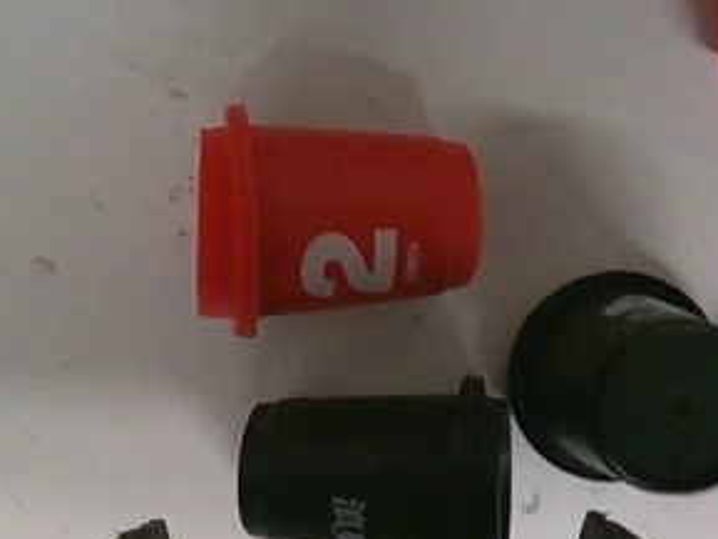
camera to pixel (237, 135) distance pls
1) 0.068 m
2) 0.146 m
2
Range to pixel (716, 438)?
1) 0.137 m
2) 0.071 m
1
Pixel (291, 269) from pixel (80, 358), distance?
1) 0.055 m
2) 0.090 m
3) 0.033 m
4) 0.148 m
1
From this vantage point, how far off is pixel (23, 224)?
1) 0.176 m
2) 0.255 m
1
Which is closer to the camera if you compare pixel (291, 269) and pixel (80, 358)?
1) pixel (80, 358)
2) pixel (291, 269)
2
How far does pixel (515, 356) lie from the point of view of this shot?
1) 0.080 m
2) 0.171 m
2
